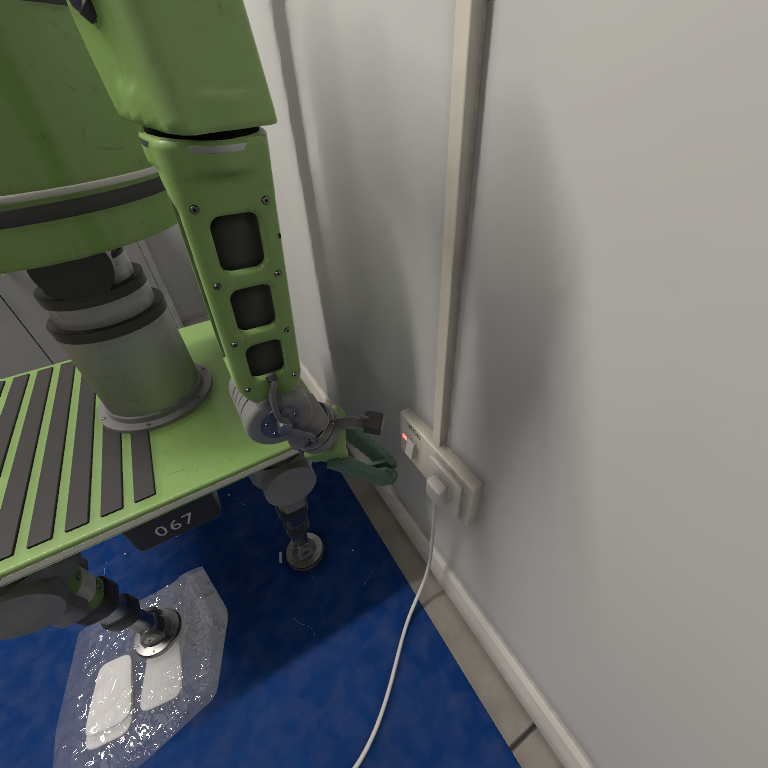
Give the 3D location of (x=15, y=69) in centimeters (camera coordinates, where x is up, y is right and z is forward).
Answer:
(27.3, -32.0, 31.8)

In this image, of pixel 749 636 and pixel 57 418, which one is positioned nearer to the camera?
pixel 749 636

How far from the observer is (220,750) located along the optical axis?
2.268ft

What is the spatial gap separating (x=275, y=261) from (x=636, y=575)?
454mm

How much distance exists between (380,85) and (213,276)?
353 mm

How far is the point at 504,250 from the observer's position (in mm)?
368

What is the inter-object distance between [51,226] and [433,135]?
410mm

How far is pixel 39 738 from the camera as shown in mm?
717

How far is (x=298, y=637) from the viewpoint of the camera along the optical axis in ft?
2.712

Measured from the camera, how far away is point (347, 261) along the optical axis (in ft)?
2.363

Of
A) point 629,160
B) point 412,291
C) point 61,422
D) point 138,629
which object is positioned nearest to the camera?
point 629,160

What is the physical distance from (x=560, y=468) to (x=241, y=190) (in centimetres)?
40.4

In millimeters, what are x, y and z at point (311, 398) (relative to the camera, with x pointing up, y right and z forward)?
(-19, -93, 471)

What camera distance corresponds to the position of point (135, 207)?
42.7 centimetres

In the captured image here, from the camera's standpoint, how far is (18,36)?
0.313 m

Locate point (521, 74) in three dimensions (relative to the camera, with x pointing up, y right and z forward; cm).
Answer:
(24.4, 10.9, 28.9)

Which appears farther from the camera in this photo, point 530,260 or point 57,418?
point 57,418

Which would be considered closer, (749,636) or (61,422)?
(749,636)

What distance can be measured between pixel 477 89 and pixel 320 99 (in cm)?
37.0

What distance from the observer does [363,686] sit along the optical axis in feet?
2.474

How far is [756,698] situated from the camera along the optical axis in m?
0.306

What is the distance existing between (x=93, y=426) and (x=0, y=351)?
2.926 ft

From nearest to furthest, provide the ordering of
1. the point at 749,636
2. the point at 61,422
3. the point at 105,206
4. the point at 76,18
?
the point at 76,18
the point at 749,636
the point at 105,206
the point at 61,422
